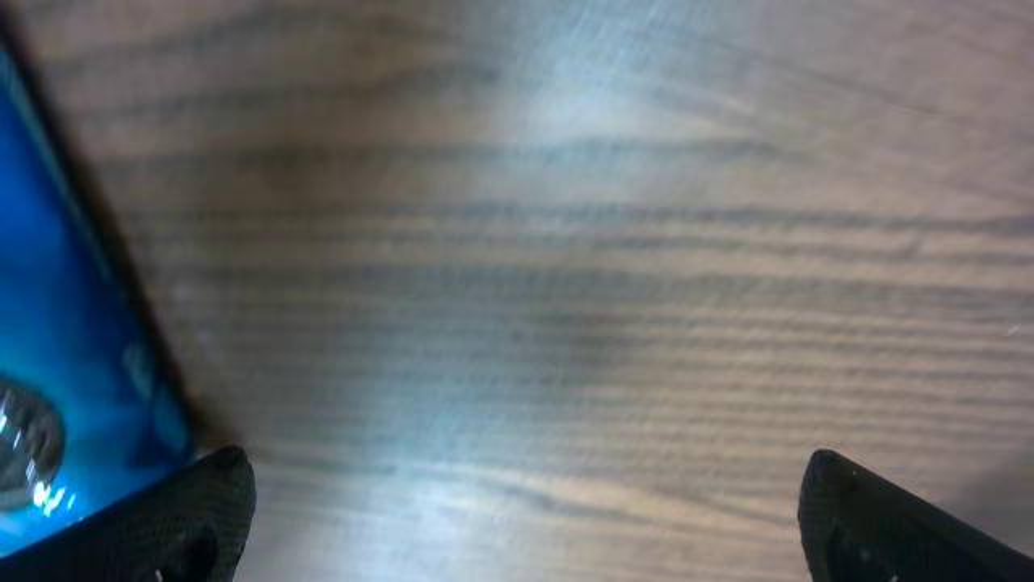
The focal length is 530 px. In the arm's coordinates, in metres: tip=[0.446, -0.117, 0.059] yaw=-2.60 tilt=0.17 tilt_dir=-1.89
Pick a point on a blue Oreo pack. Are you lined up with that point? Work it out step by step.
Blue Oreo pack: pixel (94, 442)
Spot straight below the gripper: (487, 331)
Gap right in the image: about -0.095 m
Gap up in the image: about -0.012 m
Image right, in the arm's axes = (cos(yaw), sin(yaw)) = (cos(-2.60), sin(-2.60)) = (-0.857, -0.516)
Image up, in the arm's axes = (-sin(yaw), cos(yaw)) = (0.516, -0.857)
Move = gap right * image right + gap up * image up = -0.095 * (-0.857, -0.516) + (-0.012) * (0.516, -0.857) = (0.075, 0.059) m
Goal = tip + move = (0.446, -0.117) + (0.075, 0.059) = (0.521, -0.058) m
Distance to move = sqrt(0.075^2 + 0.059^2) = 0.095 m
Lined up (within 0.02 m)? 0.095 >= 0.02, so no
